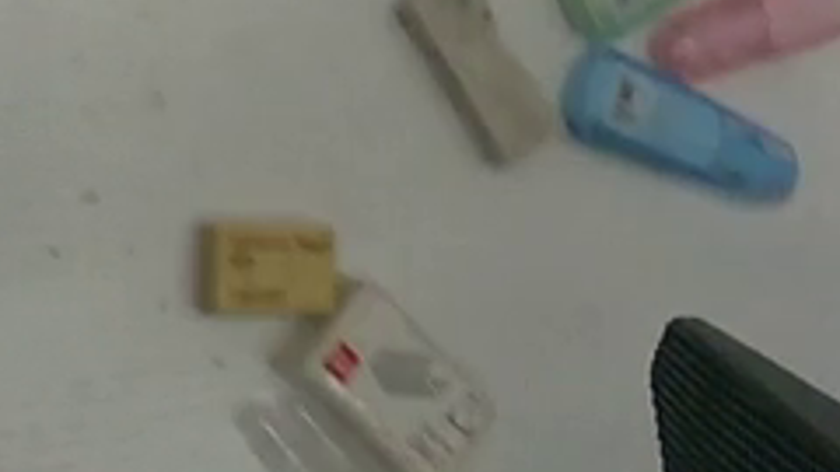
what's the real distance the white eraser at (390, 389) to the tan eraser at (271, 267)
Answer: The Euclidean distance from the white eraser at (390, 389) to the tan eraser at (271, 267) measures 4.4 cm.
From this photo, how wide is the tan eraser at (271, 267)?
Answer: The tan eraser at (271, 267) has a width of 2.3 cm.
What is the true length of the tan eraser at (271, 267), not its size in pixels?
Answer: At its longest, the tan eraser at (271, 267) measures roughly 3.6 cm.
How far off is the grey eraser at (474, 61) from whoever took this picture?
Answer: The grey eraser at (474, 61) has a depth from the camera of 36.2 cm.
